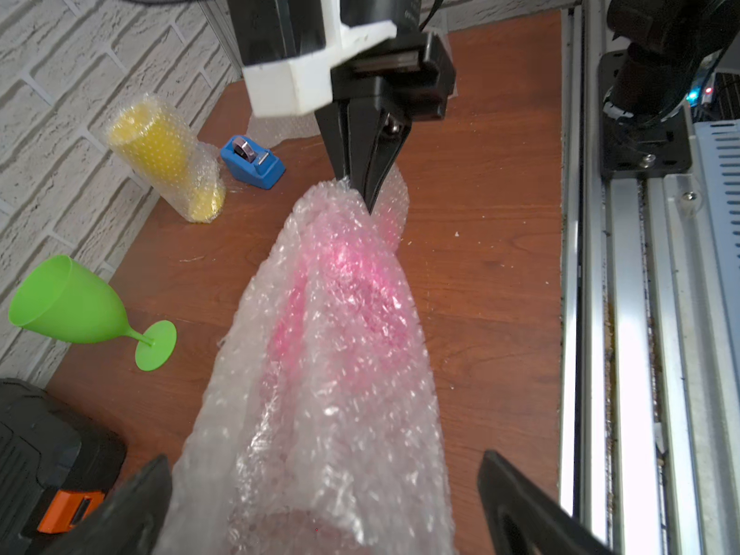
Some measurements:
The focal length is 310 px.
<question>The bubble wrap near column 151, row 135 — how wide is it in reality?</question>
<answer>Around 10.0cm</answer>
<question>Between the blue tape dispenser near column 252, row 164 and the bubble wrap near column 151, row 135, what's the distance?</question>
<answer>Around 14.7cm</answer>
